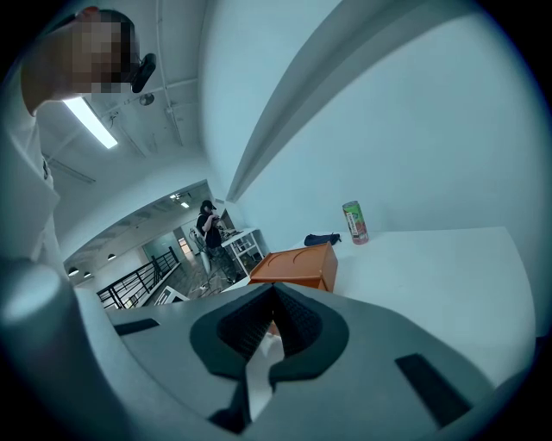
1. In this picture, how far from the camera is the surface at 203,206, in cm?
202.0
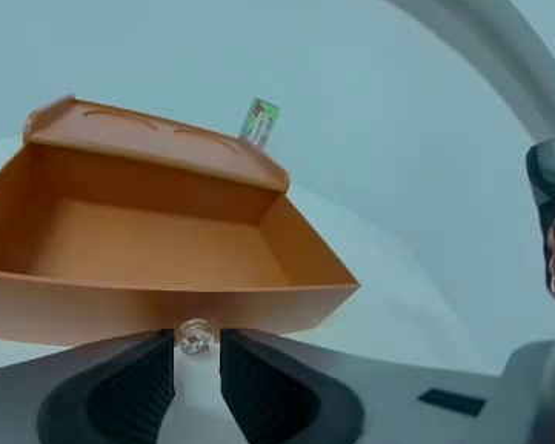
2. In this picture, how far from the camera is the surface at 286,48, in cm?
49.6
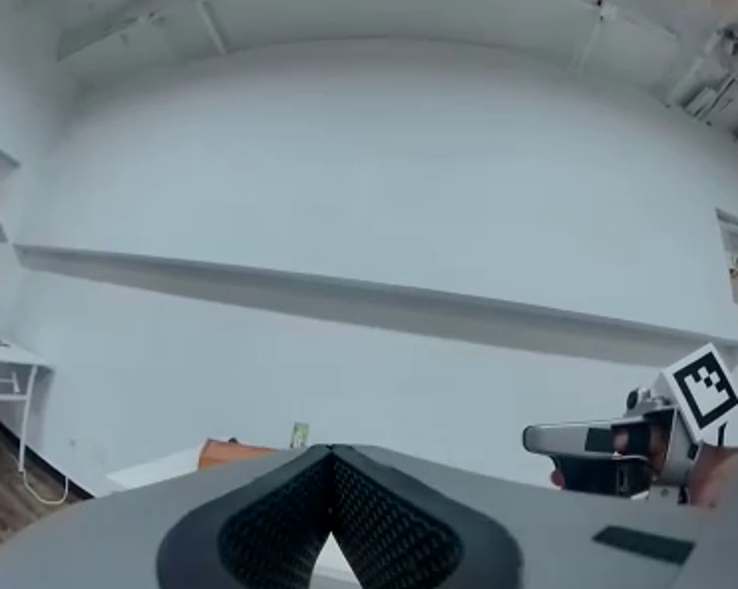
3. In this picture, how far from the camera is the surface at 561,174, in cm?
128.8
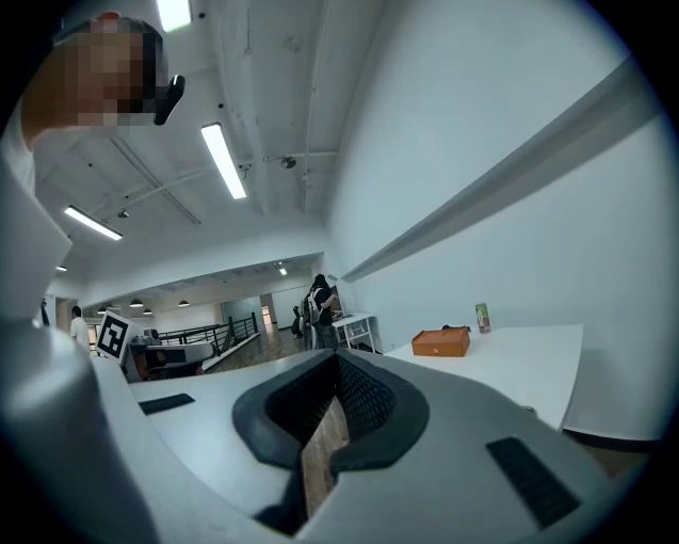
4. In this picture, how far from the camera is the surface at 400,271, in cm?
162.0
